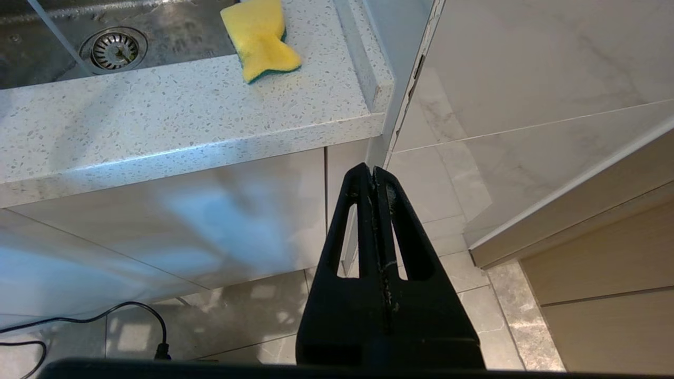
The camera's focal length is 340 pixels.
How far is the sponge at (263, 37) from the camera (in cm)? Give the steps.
Actual span ≈ 5.5 cm
Endpoints: (234, 47), (285, 30)
Span in the image = √((285 − 234)² + (47 − 30)²) = 54 px
Distance from the camera = focal length × actual span ÷ span in the image = 340 × 5.5 ÷ 54 = 34.6 cm
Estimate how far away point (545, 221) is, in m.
0.746
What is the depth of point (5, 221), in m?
0.386
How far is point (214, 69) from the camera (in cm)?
33.5
